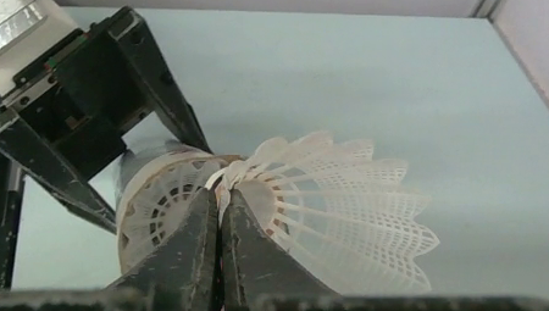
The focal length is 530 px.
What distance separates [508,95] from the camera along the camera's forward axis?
31.22 inches

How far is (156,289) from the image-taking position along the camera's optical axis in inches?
3.11

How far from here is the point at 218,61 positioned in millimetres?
716

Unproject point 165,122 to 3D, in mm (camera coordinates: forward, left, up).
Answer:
(330, 70, 21)

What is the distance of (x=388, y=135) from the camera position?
0.694 m

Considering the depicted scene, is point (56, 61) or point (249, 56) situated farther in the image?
point (249, 56)

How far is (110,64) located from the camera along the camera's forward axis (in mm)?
306

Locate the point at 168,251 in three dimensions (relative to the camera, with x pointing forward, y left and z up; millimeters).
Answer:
(96, 20, -18)

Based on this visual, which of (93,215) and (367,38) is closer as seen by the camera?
(93,215)

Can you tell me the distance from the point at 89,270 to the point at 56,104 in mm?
240

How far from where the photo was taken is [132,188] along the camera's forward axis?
0.195 metres

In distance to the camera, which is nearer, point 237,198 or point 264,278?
point 264,278

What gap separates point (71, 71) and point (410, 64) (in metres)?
0.601

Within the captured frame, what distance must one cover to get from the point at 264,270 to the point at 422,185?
1.945 feet

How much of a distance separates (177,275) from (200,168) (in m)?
0.113

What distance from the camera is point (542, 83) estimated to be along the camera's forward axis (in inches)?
32.50

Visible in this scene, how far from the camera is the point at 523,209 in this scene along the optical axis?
66.4 centimetres
